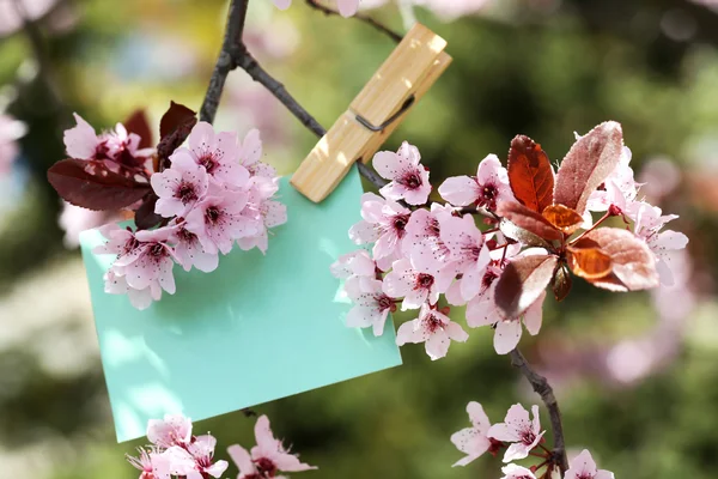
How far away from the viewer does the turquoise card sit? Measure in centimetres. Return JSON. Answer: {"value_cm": 40.1}
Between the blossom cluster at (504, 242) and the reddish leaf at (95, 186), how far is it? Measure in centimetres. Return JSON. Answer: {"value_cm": 14.3}
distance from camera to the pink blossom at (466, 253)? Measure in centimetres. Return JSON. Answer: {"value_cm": 35.5}
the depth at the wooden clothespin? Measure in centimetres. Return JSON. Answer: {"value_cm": 40.9}
